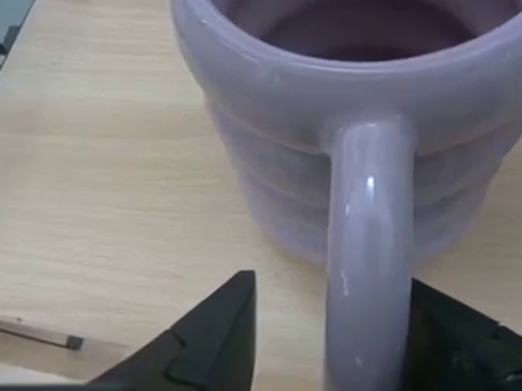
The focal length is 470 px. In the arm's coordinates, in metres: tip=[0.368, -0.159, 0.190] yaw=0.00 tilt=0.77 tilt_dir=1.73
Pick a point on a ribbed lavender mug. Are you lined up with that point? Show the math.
Ribbed lavender mug: pixel (351, 74)
Going straight down, the gripper lands at: (327, 324)
Offset right in the image ≈ 0.009 m
Offset up in the image ≈ 0.024 m
Image right, in the arm's axes = (cos(yaw), sin(yaw)) = (cos(0.00), sin(0.00)) = (1.000, 0.000)
Image up, in the arm's axes = (-sin(yaw), cos(yaw)) = (0.000, 1.000)
Move = offset right * image right + offset up * image up = 0.009 * (1.000, 0.000) + 0.024 * (0.000, 1.000) = (0.009, 0.024) m
Target = tip + move = (0.368, -0.159) + (0.009, 0.024) = (0.377, -0.135) m
Distance to move = sqrt(0.009^2 + 0.024^2) = 0.026 m
Lined up (within 0.02 m)? 0.026 >= 0.02, so no
